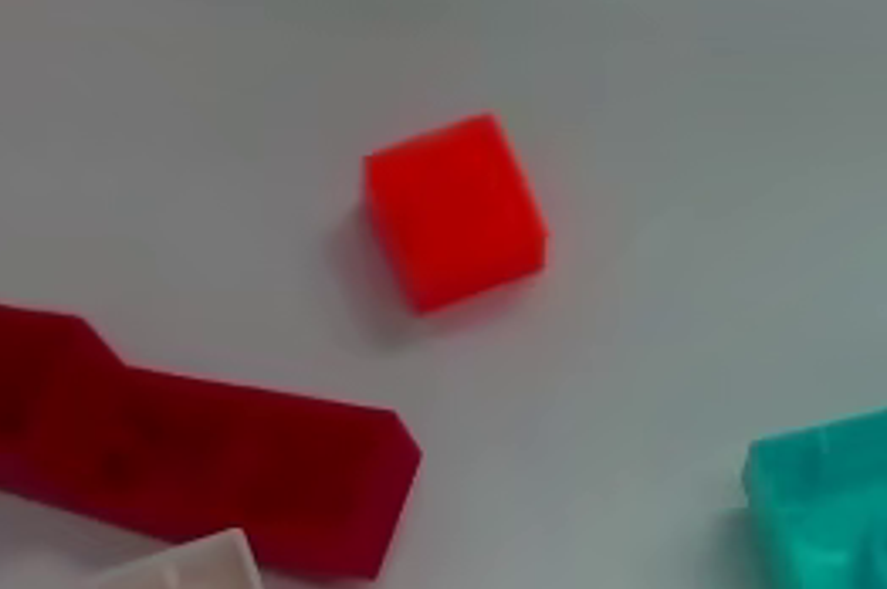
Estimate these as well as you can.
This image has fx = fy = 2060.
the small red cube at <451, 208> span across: 1.6 cm
